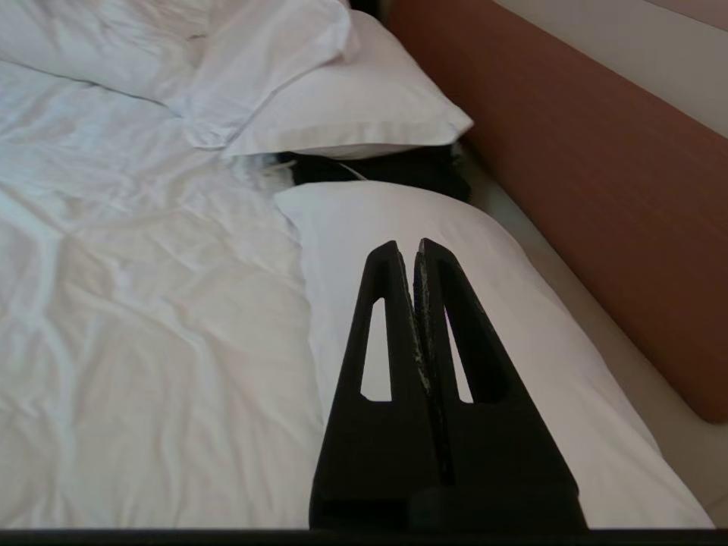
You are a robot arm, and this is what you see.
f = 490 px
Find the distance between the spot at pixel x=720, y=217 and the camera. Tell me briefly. Around 64.0 cm.
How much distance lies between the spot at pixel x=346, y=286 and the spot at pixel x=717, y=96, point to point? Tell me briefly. Approximately 59.6 cm.
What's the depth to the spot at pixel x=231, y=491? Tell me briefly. Somewhere near 50.9 cm.
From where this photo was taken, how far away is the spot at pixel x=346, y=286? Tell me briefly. 65.9 cm or so.
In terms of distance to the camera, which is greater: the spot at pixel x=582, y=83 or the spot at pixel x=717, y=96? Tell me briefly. The spot at pixel x=582, y=83 is the more distant one.
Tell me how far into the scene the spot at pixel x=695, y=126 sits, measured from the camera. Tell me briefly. Somewhere near 68.4 cm.
